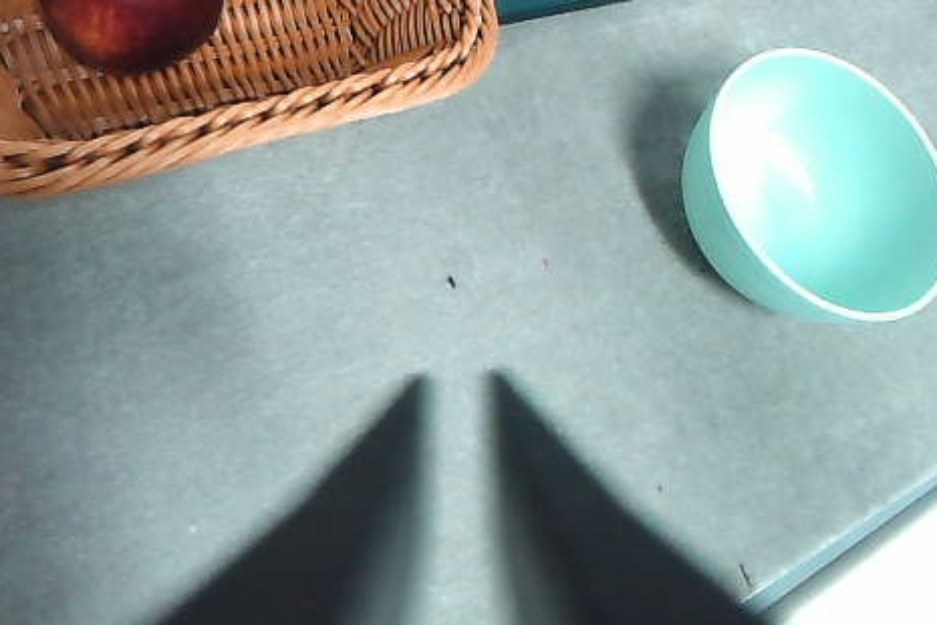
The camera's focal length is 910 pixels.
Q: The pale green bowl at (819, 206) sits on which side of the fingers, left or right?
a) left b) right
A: b)
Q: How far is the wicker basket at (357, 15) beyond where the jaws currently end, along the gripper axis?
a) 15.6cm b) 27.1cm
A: b)
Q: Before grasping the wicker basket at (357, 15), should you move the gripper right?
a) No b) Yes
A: a)
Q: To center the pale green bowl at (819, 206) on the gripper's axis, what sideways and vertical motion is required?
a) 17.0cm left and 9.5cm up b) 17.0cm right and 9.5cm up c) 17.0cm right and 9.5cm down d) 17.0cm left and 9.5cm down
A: c)
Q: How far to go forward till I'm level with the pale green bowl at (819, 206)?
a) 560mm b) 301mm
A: b)
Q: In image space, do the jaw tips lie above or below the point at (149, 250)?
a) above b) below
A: b)
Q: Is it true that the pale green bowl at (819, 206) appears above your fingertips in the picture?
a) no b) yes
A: b)
